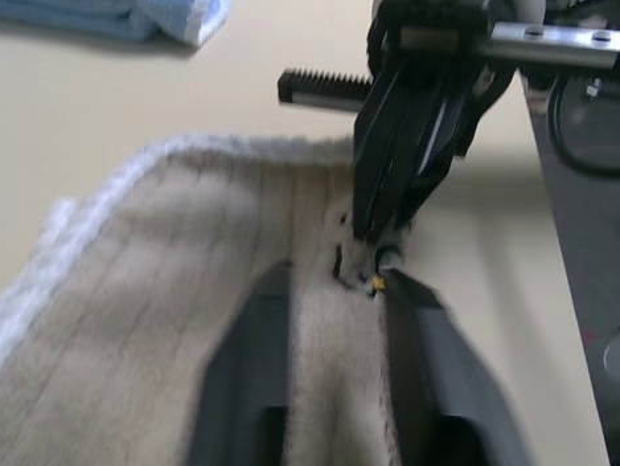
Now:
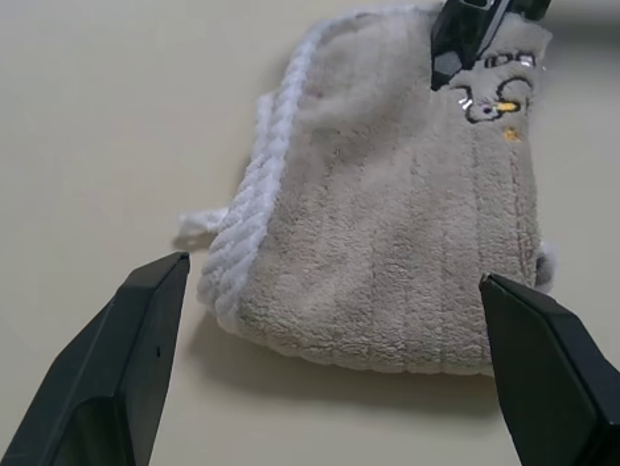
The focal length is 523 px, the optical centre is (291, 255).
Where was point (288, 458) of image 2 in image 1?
out of view
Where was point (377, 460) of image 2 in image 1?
out of view
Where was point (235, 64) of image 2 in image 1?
[18, 134]
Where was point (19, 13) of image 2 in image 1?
out of view
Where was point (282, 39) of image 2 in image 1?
[90, 114]
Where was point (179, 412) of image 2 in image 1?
out of view
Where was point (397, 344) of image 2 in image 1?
out of view
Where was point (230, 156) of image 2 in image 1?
out of view
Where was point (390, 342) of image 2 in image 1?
out of view
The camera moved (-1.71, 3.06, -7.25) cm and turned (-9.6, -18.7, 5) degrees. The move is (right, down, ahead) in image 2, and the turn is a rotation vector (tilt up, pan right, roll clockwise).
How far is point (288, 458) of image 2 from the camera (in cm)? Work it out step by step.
In image 1: out of view, so can't triangulate
Depth ≈ 19.5 cm
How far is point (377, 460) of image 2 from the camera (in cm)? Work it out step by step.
In image 1: out of view, so can't triangulate
Depth ≈ 18.9 cm
